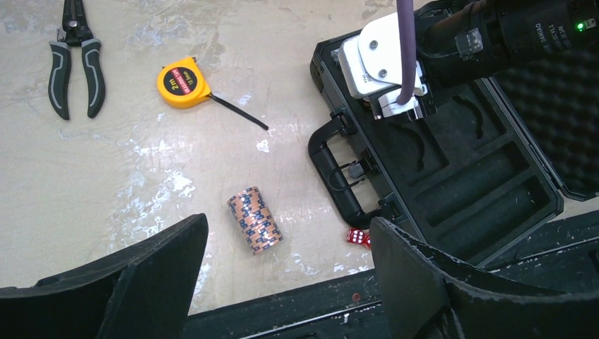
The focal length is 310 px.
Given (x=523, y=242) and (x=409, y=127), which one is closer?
(x=409, y=127)

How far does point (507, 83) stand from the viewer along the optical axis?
1.390 feet

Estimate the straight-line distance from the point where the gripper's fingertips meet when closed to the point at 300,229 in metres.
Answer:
0.234

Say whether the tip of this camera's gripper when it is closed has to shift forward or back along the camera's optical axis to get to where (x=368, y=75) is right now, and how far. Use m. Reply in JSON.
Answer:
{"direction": "forward", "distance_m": 0.062}

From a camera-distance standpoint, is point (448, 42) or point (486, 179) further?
point (486, 179)

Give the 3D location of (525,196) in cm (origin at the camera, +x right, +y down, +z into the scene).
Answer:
(29.9, 3.5, 40.6)

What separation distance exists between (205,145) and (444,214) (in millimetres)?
310

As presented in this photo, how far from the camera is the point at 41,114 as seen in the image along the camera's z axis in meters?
0.358

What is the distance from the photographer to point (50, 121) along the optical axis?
0.358 m

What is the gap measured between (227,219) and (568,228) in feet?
1.599

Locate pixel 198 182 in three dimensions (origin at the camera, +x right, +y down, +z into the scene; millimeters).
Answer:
(-128, 14, 370)

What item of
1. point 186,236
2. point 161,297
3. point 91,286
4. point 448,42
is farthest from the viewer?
point 448,42

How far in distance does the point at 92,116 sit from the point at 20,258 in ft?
0.558

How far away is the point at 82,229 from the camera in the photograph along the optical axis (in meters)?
0.335

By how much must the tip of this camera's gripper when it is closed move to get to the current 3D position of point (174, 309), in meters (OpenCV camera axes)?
(-0.039, 0.026, -0.039)

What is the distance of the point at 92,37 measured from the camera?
38.9cm

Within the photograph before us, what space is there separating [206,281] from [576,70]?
0.530 meters

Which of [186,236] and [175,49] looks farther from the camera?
[175,49]

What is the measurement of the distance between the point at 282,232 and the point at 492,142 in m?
0.297

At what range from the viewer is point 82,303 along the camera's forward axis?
0.063 metres

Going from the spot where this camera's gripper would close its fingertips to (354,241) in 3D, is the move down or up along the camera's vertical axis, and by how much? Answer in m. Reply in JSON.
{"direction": "down", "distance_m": 0.060}

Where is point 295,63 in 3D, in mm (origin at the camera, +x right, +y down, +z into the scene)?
(-11, -154, 435)

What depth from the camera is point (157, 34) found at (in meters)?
0.410

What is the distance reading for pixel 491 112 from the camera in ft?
1.360

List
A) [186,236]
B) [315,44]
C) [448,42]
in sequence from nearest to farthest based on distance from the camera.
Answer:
[186,236]
[448,42]
[315,44]

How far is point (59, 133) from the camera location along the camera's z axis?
0.356m

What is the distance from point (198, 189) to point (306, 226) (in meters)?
0.140
